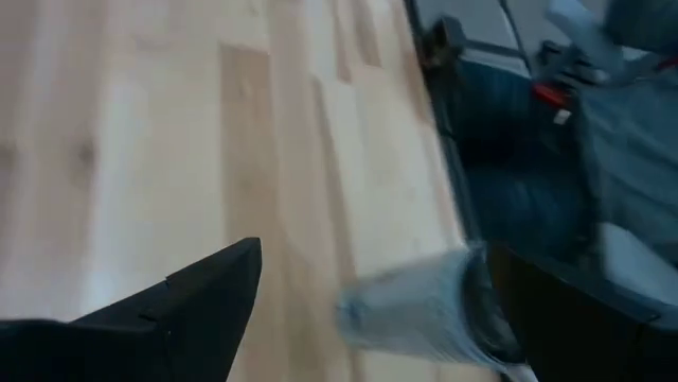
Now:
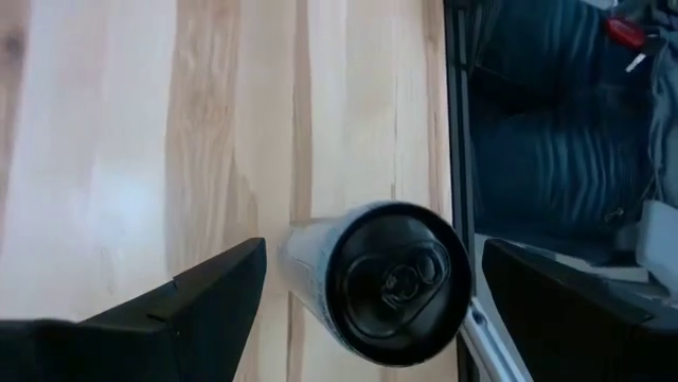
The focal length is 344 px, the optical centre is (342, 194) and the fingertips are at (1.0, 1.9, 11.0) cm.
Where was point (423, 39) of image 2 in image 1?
[416, 117]
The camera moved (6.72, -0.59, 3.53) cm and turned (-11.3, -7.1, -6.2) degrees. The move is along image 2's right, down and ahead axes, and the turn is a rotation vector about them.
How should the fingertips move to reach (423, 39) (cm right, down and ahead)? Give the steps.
Match in image 1: (416, 117)
Lens distortion: small
With the camera's turn undone = (416, 117) rotated by (11.3, 7.1, 6.2) degrees = (482, 49)
Shift in x = 482 - 423 = 59 px
Pixels from centre = 482 - 342 = 140 px
Depth = (focal length * move right - pixels from centre * move ahead) / shift = (344 * 6.72 - 140 * 3.53) / 59 = (2311.68 - 494.2) / 59 = 1817.48 / 59 = 30.8 cm
Right of the camera = (x - centre x) * depth / focal length = (423 - 342) * 30.8 / 344 = 7.3 cm
Down from the camera = (y - centre y) * depth / focal length = (39 - 194) * 30.8 / 344 = -13.9 cm
Offset = (right, down, depth) - fingertips = (7.3, -13.9, 30.8) - (1.0, 1.9, 11.0) = (6.3, -15.8, 19.8) cm
Between the fingers? no
